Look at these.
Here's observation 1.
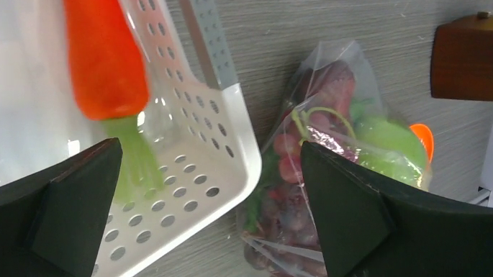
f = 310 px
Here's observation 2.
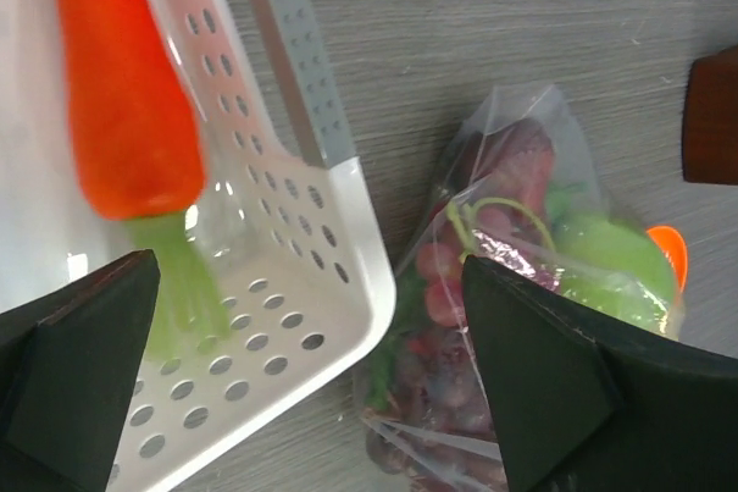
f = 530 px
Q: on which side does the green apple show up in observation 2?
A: right
